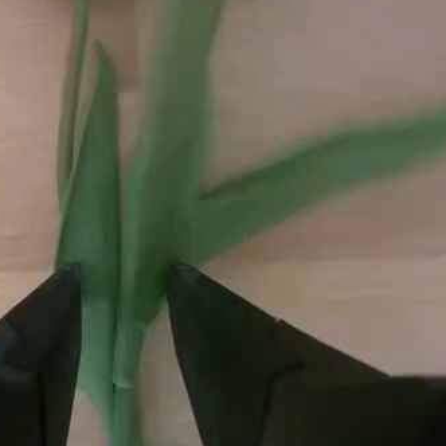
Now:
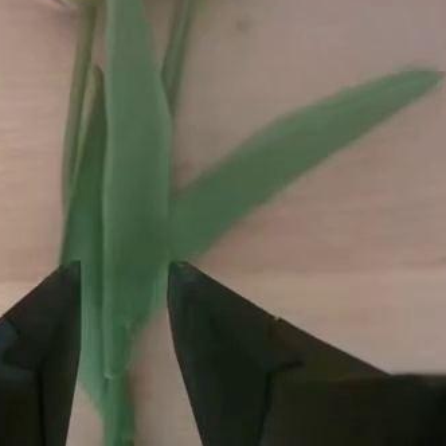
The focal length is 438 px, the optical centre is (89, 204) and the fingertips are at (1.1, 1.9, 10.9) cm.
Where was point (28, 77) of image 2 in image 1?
[17, 52]
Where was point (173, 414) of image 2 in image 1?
[174, 413]
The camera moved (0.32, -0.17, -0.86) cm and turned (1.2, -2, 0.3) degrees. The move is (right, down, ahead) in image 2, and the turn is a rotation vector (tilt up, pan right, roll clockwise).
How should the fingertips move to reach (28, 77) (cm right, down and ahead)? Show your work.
Same point in image 1: (17, 52)
Lens distortion: small
With the camera's turn undone = (17, 52) rotated by (-1.2, 2, -0.3) degrees = (32, 63)
Disparity in y = 63 - 77 = -14 px
Pixels from centre = 63 - 204 = -141 px
Depth = (focal length × move down - pixels from centre × move ahead) / disparity = (438 × (-0.17) - (-141) × (-0.86)) / (-14) = (-74.46 - 121.26) / (-14) = -195.72 / (-14) = 14.0 cm
Right of the camera = (x - centre x) × depth / focal length = (28 - 89) × 14.0 / 438 = -1.9 cm
Down from the camera = (y - centre y) × depth / focal length = (77 - 204) × 14.0 / 438 = -4.1 cm
From the fingertips = (right, down, depth) - fingertips = (-1.9, -4.1, 14.0) - (1.1, 1.9, 10.9) = (-3.0, -6.0, 3.1) cm
Would closing now pinch that exact spot? no
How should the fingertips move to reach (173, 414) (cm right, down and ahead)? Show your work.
Same point in image 1: (174, 413)
Lens distortion: small
With the camera's turn undone = (174, 413) rotated by (-1.2, 2, -0.3) degrees = (192, 426)
Disparity in x = 192 - 173 = 19 px
Pixels from centre = 192 - 89 = 103 px
Depth = (focal length × move right - pixels from centre × move ahead) / disparity = (438 × 0.32 - 103 × (-0.86)) / 19 = (140.16 - (-88.58)) / 19 = 228.74 / 19 = 12.0 cm
Right of the camera = (x - centre x) × depth / focal length = (173 - 89) × 12.0 / 438 = 2.3 cm
Down from the camera = (y - centre y) × depth / focal length = (414 - 204) × 12.0 / 438 = 5.8 cm
From the fingertips = (right, down, depth) - fingertips = (2.3, 5.8, 12.0) - (1.1, 1.9, 10.9) = (1.2, 3.9, 1.1) cm
Would closing now pinch that exact spot? no
